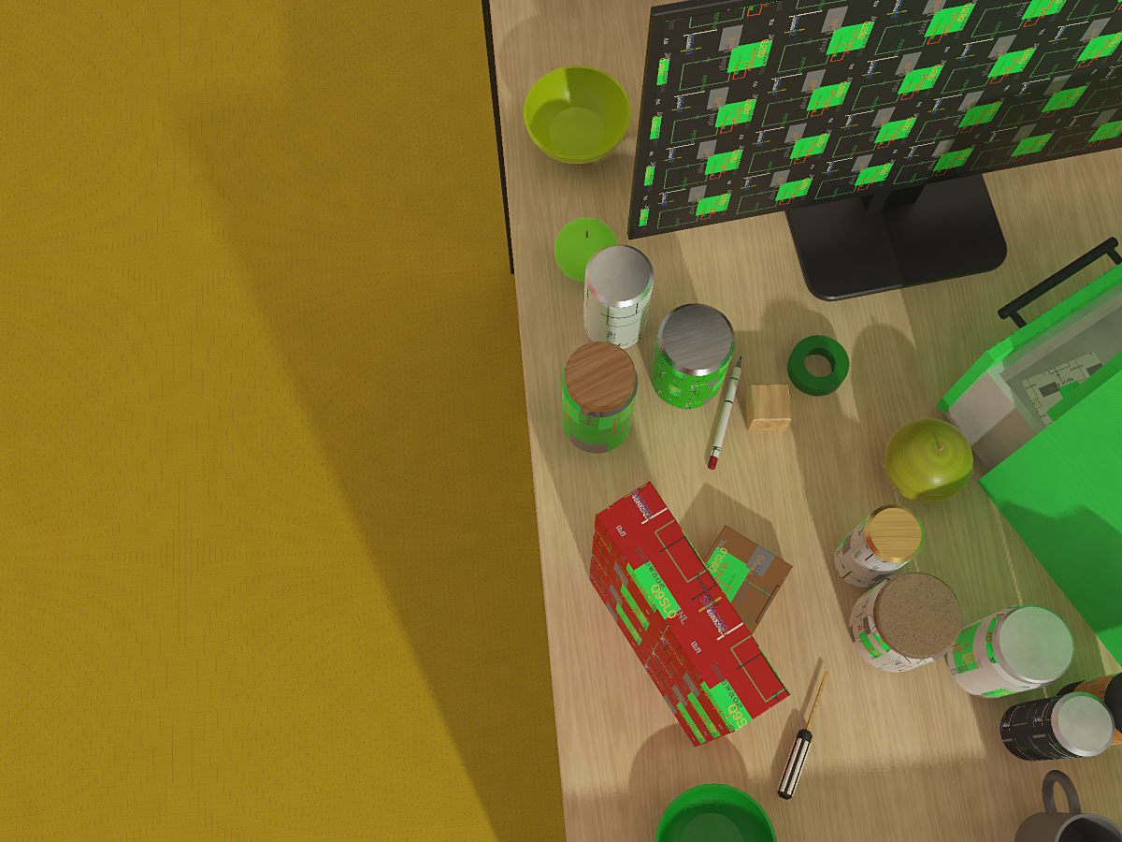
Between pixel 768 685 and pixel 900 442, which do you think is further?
pixel 900 442

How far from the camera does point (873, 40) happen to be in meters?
0.948

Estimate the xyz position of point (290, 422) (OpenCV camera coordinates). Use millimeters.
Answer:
(-484, 3, 2131)

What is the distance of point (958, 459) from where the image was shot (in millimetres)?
1132

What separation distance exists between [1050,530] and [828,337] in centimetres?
28.5

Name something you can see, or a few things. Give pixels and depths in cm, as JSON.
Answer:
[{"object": "bowl", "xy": [577, 114], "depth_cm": 132.6}]

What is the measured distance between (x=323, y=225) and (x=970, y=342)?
4.472 ft

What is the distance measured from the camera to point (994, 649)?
102.5cm

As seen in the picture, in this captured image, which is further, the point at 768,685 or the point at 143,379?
the point at 143,379

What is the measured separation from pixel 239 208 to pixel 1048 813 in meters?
1.754

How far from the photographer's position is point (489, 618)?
2024mm

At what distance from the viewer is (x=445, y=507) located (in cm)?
208.2

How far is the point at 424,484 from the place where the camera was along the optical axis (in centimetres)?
209.5

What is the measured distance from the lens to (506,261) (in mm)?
2224

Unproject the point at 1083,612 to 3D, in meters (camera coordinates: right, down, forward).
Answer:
(0.505, 0.185, 1.152)

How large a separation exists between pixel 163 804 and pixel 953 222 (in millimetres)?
1507

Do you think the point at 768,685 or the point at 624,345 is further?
the point at 624,345

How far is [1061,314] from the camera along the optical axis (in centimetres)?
107.7
